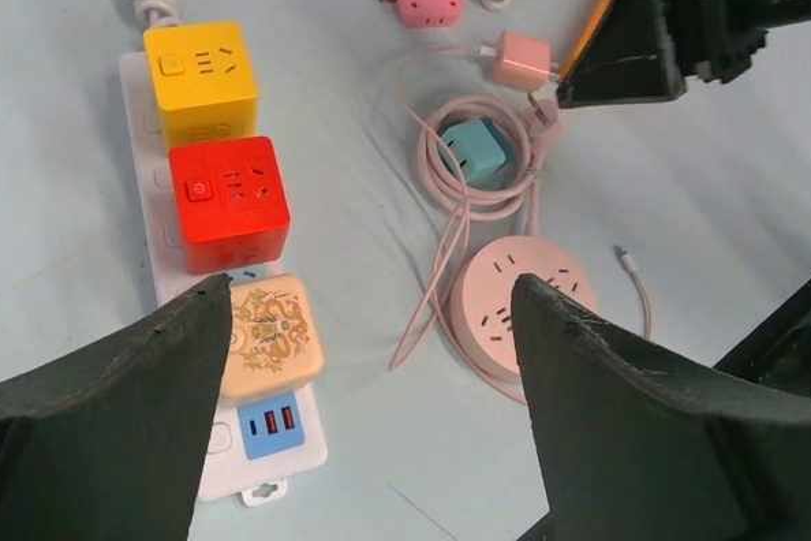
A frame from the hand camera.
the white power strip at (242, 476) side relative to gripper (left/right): left
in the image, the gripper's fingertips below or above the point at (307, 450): above
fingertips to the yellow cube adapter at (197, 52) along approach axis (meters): 0.222
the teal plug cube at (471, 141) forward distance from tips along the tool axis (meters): 0.247
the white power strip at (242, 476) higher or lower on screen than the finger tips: lower
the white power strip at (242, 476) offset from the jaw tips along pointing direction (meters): 0.017
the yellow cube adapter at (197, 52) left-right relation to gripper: left
